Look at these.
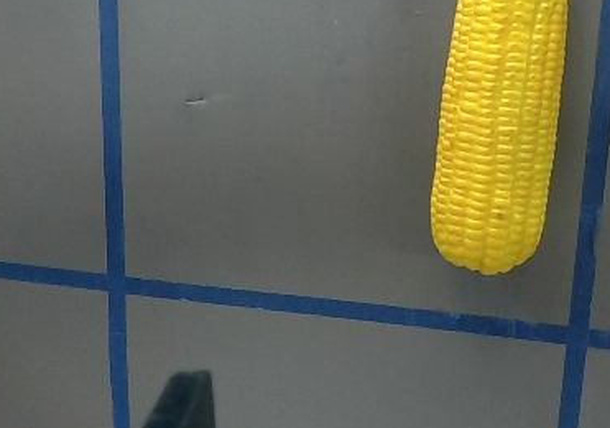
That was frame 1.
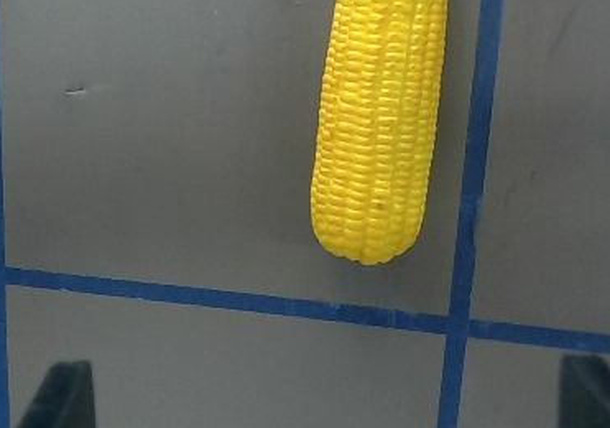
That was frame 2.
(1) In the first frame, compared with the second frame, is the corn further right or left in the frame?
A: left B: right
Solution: B
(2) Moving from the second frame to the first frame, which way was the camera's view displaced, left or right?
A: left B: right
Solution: A
